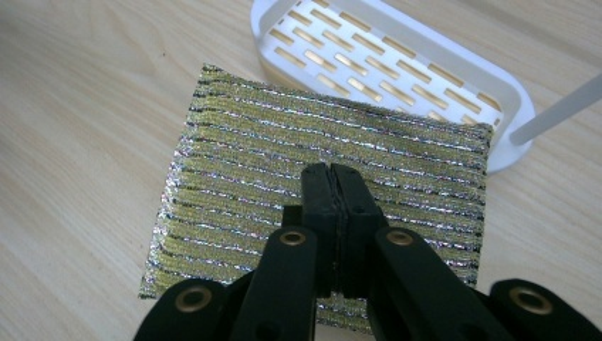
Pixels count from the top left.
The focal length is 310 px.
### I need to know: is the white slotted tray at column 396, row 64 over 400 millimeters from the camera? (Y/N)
N

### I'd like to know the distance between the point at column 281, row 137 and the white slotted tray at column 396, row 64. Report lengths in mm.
Looks like 97 millimeters.

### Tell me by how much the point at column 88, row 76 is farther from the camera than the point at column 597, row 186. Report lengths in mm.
That's about 37 millimeters.

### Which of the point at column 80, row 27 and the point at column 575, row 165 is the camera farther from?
That's the point at column 80, row 27.

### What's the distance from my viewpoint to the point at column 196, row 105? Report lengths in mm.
130 millimeters.

